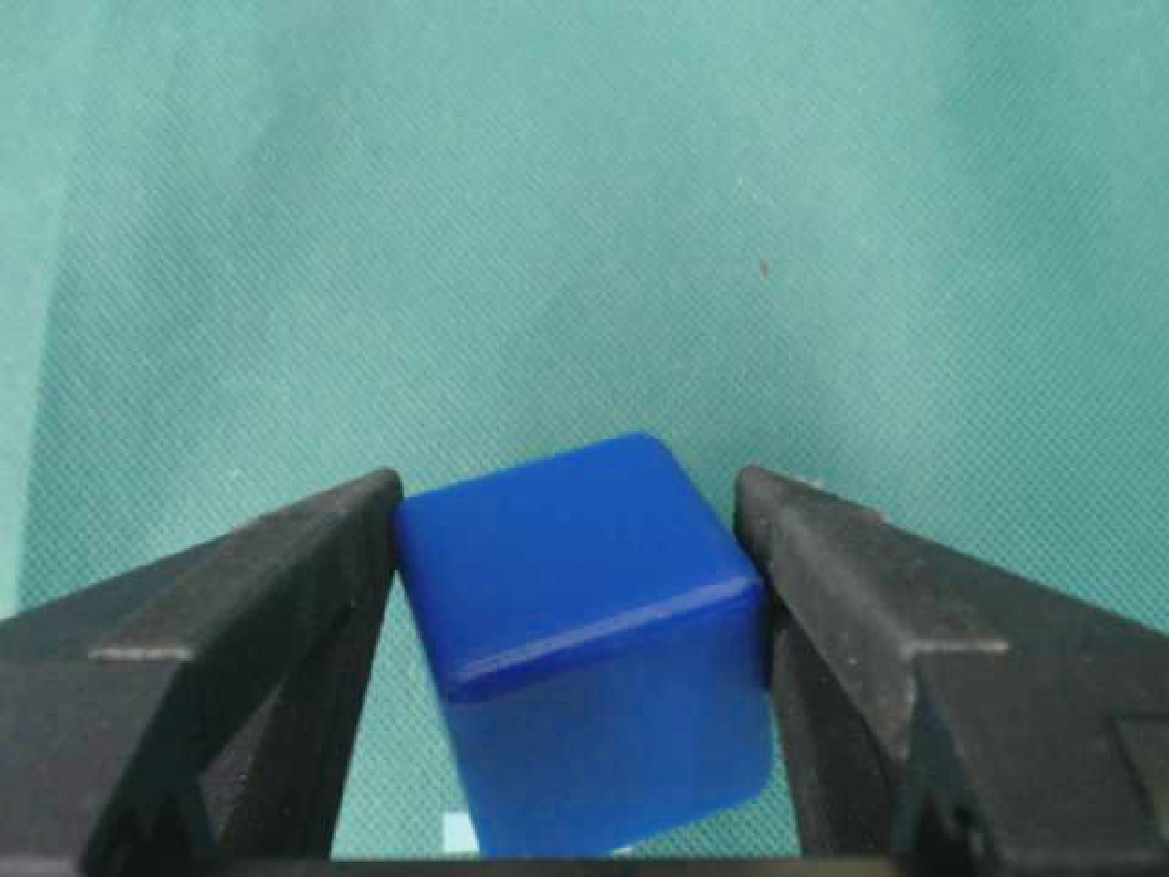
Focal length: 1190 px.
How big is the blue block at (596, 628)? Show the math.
Physical size: about 4.3 cm
Edge pixels: (548, 459), (654, 830)
Size in the image = sqrt((654 - 548)^2 + (830 - 459)^2) = 386 px
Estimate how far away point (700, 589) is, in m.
0.115
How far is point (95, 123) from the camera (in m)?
0.220
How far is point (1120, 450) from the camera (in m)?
0.206
